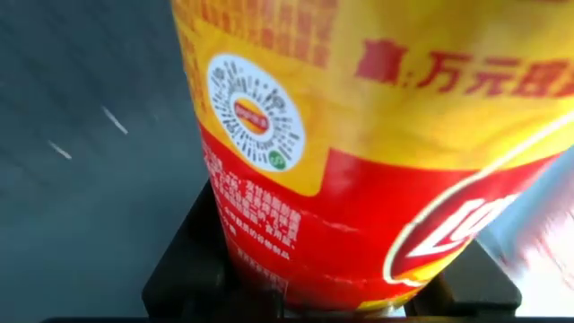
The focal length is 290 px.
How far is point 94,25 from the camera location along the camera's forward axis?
0.166 m

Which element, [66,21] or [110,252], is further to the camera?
[110,252]

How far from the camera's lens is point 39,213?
226 millimetres

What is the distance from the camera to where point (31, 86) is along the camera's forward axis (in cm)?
16.9

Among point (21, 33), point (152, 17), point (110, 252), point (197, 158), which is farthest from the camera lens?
point (197, 158)

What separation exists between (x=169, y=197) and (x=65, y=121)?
0.088 meters

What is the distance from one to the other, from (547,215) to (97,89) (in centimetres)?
37.7

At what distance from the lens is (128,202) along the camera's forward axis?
23.7 cm

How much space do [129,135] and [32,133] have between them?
0.059 m

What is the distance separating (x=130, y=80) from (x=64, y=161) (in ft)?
0.254

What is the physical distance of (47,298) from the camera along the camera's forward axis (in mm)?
199

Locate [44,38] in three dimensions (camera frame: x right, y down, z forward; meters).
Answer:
(-0.124, -0.067, 0.156)

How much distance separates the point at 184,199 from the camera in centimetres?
24.3

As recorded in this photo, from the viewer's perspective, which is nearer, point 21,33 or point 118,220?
point 21,33

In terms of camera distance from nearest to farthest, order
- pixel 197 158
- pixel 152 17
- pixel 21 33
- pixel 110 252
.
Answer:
pixel 21 33, pixel 152 17, pixel 110 252, pixel 197 158

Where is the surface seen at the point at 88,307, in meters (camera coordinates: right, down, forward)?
(-0.128, 0.093, 0.198)

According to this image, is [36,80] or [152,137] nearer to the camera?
[36,80]

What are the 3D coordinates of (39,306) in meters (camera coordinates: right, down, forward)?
(-0.158, 0.091, 0.196)

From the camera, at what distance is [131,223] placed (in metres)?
0.229

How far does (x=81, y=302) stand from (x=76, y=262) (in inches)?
1.13

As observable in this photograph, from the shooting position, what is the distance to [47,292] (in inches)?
7.90

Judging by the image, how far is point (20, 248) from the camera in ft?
0.699

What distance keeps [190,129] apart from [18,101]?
119 mm
